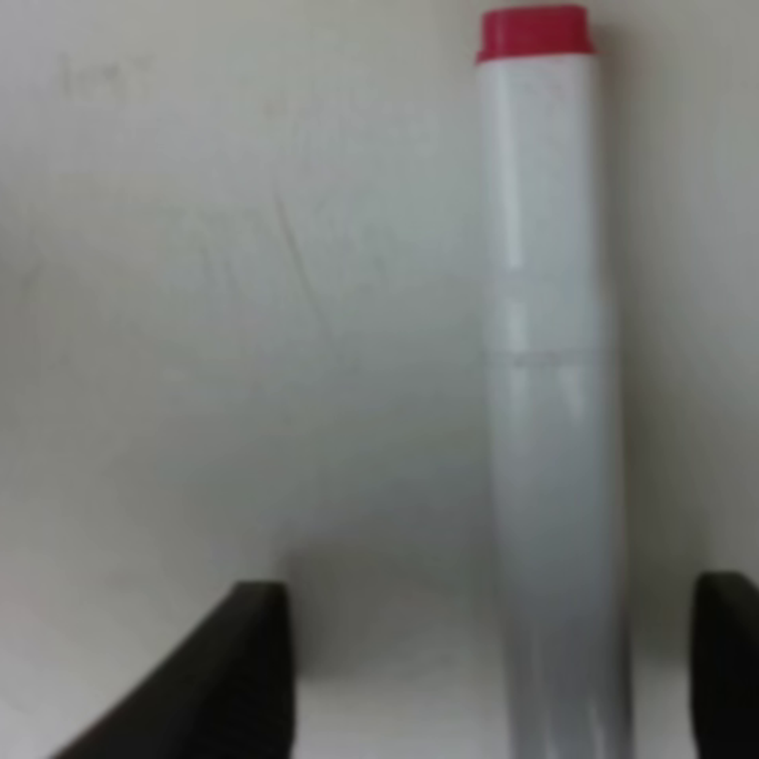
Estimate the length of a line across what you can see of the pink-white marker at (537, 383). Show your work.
Physical span ~ 1.6 cm
Endpoints: (487, 385), (615, 380)
Span in pixels = sqrt((615 - 487)**2 + (385 - 380)**2) = 128 px
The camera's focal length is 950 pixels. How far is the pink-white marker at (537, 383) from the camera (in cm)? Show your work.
Depth = focal length * physical span / span in pixels = 950 * 1.6 / 128 = 11.9 cm
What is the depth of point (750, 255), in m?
0.123
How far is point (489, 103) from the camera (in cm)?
11.3
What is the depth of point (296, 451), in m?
0.126
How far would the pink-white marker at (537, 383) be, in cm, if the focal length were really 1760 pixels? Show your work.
Depth = focal length * physical span / span in pixels = 1760 * 1.6 / 128 = 22.0 cm
